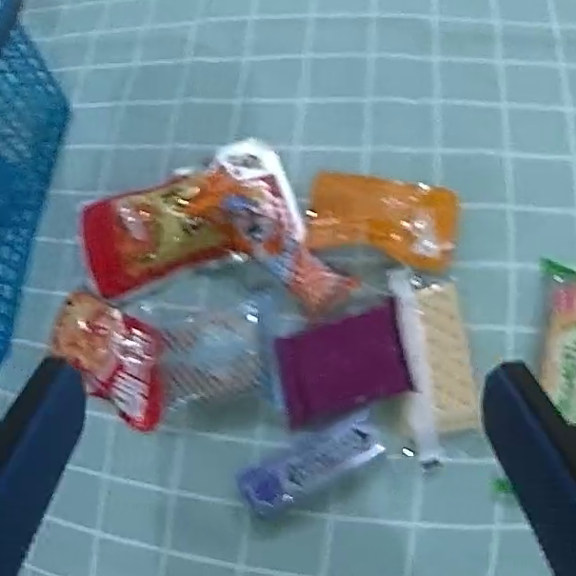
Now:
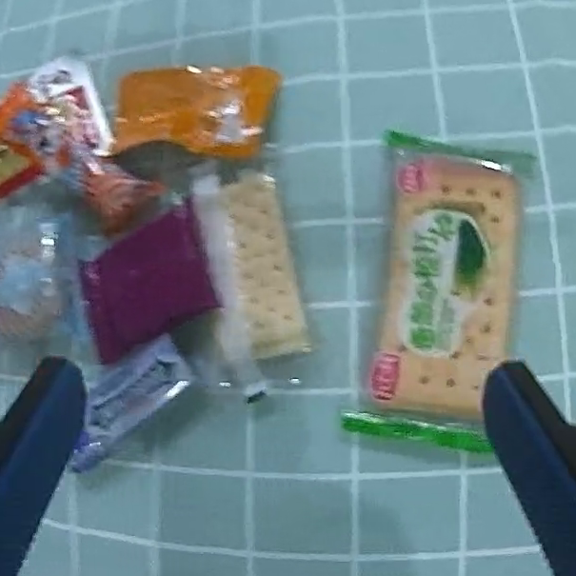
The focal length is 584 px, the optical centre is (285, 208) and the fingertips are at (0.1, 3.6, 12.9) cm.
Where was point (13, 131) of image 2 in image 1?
[220, 212]
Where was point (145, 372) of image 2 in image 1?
[342, 440]
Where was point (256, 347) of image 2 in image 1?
[439, 424]
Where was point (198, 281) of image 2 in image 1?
[394, 367]
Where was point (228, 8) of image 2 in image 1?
[411, 127]
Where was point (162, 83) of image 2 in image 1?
[356, 188]
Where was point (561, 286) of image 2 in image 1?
out of view
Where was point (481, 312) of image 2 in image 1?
out of view
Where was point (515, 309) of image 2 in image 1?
out of view
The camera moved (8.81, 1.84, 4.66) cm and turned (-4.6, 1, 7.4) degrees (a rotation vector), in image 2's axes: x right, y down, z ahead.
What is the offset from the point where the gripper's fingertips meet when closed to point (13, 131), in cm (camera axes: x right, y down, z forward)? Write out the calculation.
Same point in image 1: (220, 212)
Lens distortion: too large to triangulate
Estimated depth ≈ 26.8 cm
Right of the camera ≈ -13.6 cm
Down from the camera ≈ -3.8 cm
Offset = (right, down, depth) - fingertips = (-13.6, -3.8, 26.8) - (0.1, 3.6, 12.9) = (-13.7, -7.4, 13.9) cm
Between the fingers? no
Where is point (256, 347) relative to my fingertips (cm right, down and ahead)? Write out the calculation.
Same point in image 1: (439, 424)
Lens distortion: too large to triangulate
Estimated depth ≈ 22.2 cm
Right of the camera = (x - centre x) * depth / focal length = (256 - 285) * 22.2 / 584 = -1.1 cm
Down from the camera = (y - centre y) * depth / focal length = (347 - 208) * 22.2 / 584 = 5.3 cm
Offset = (right, down, depth) - fingertips = (-1.1, 5.3, 22.2) - (0.1, 3.6, 12.9) = (-1.2, 1.7, 9.3) cm
Between the fingers? no
